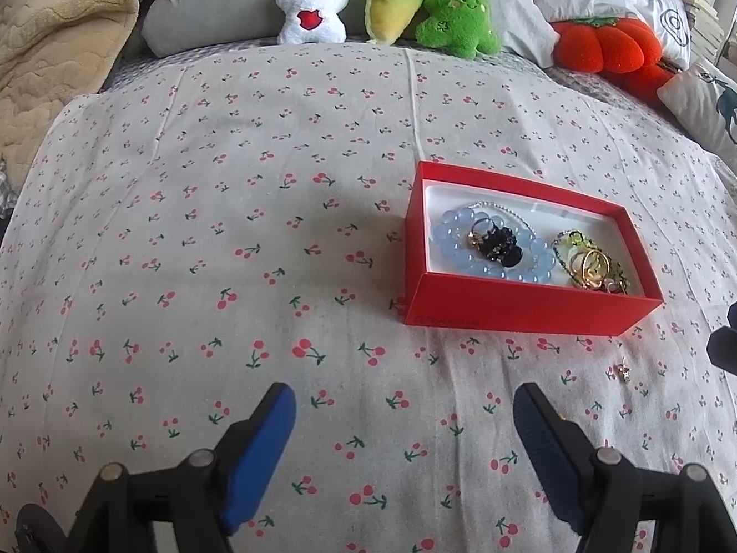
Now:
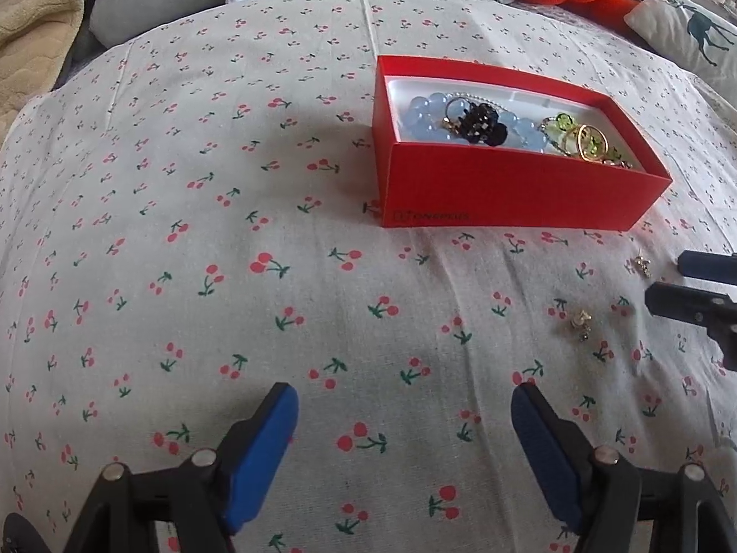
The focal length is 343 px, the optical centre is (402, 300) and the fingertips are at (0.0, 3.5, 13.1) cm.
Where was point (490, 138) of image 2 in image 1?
[506, 258]
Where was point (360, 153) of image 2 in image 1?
[392, 248]
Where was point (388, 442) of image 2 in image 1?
[388, 502]
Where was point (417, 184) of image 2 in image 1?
[439, 302]
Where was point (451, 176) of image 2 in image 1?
[467, 298]
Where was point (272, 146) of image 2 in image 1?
[315, 227]
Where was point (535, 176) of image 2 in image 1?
[538, 302]
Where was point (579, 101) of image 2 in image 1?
[595, 211]
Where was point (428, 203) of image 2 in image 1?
[445, 313]
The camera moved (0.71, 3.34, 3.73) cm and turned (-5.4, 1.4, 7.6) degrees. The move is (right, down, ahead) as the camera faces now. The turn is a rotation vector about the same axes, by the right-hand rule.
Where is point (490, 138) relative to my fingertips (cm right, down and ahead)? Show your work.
Match in image 1: (506, 258)
Lens distortion: too large to triangulate
Depth ≈ 16.0 cm
Right of the camera ≈ 4.6 cm
Down from the camera ≈ -8.5 cm
From the fingertips = (right, down, depth) − fingertips = (4.6, -8.5, 16.0) − (0.0, 3.5, 13.1) = (4.6, -12.0, 2.9) cm
Between the fingers? no
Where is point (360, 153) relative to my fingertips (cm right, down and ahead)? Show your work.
Match in image 1: (392, 248)
Lens distortion: too large to triangulate
Depth ≈ 19.4 cm
Right of the camera ≈ -2.5 cm
Down from the camera ≈ -9.0 cm
From the fingertips = (right, down, depth) − fingertips = (-2.5, -9.0, 19.4) − (0.0, 3.5, 13.1) = (-2.5, -12.5, 6.3) cm
Between the fingers? no
